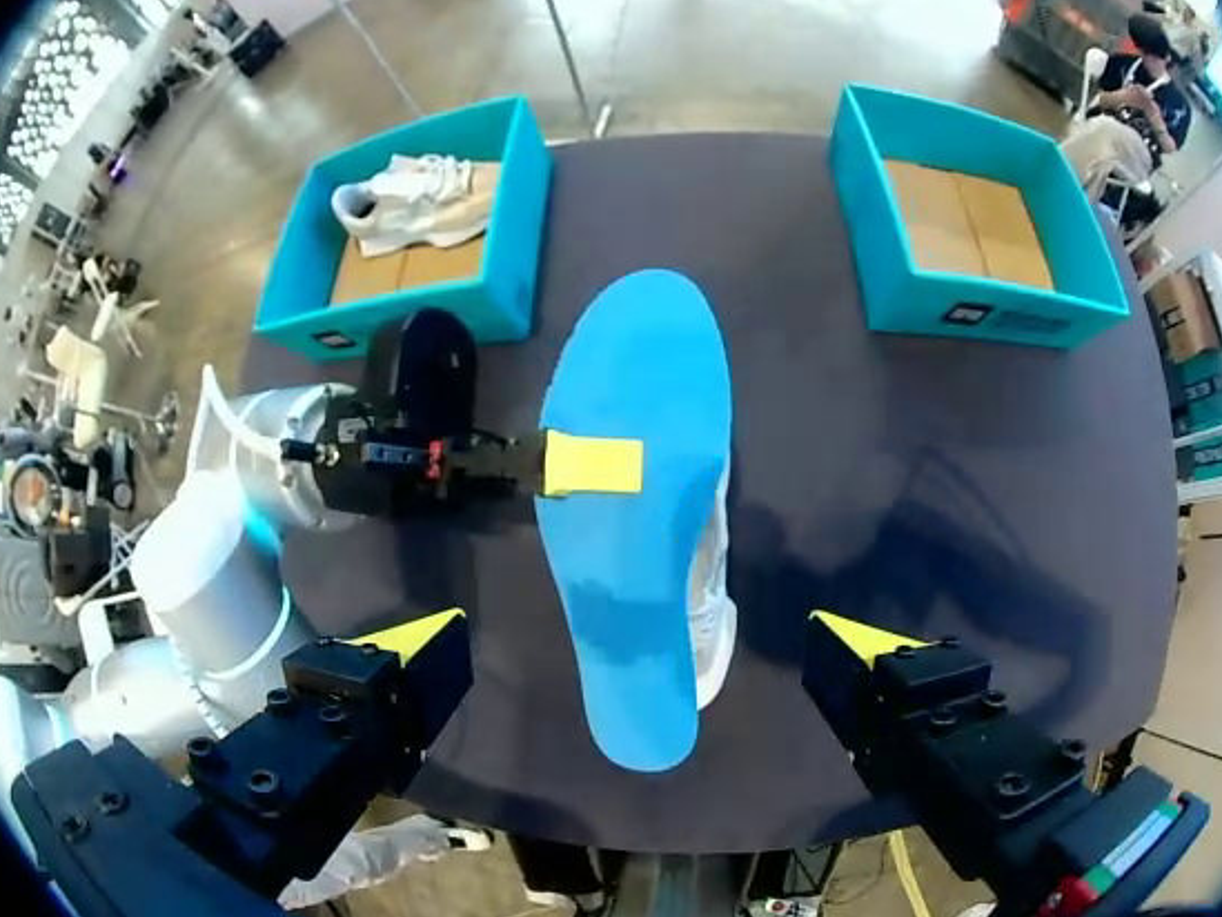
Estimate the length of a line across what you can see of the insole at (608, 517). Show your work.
Real size ≈ 7.5 cm
Opposite edges: (537, 512), (703, 524)
Apparent size = √((703 − 537)² + (524 − 512)²) = 166 px
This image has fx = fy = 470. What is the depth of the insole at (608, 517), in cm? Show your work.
Distance = focal length × real size / apparent size = 470 × 7.5 / 166 = 21.2 cm
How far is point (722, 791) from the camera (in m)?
0.43
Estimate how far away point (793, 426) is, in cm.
49.3
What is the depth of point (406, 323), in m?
0.21
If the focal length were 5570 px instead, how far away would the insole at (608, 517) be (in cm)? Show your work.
Distance = focal length × real size / apparent size = 5570 × 7.5 / 166 = 251.7 cm
